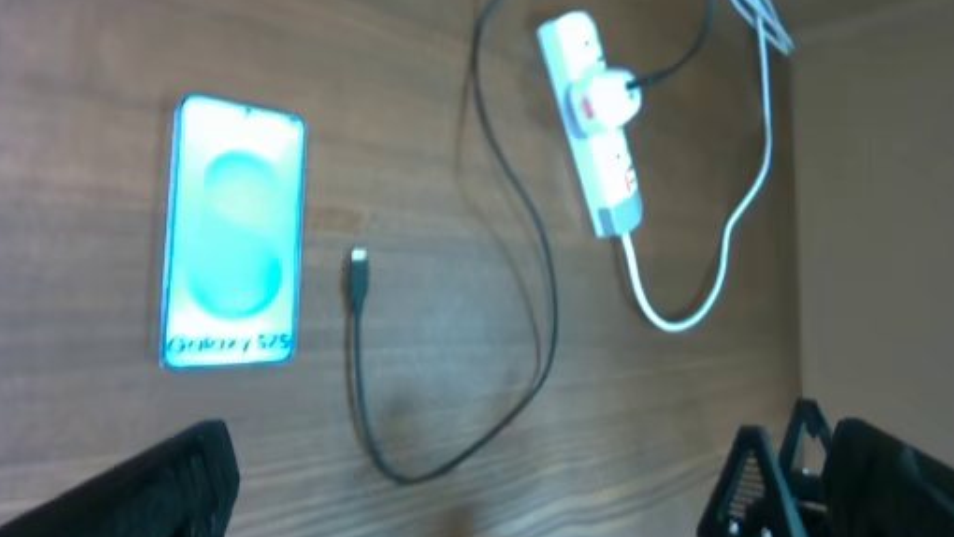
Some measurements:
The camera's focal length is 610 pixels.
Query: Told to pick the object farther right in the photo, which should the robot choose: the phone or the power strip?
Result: the power strip
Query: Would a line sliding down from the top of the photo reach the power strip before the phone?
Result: yes
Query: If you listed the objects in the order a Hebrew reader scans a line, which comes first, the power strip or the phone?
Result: the power strip
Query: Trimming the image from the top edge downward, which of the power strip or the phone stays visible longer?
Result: the phone
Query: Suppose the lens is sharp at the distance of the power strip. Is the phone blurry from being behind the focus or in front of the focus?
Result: in front of the focus
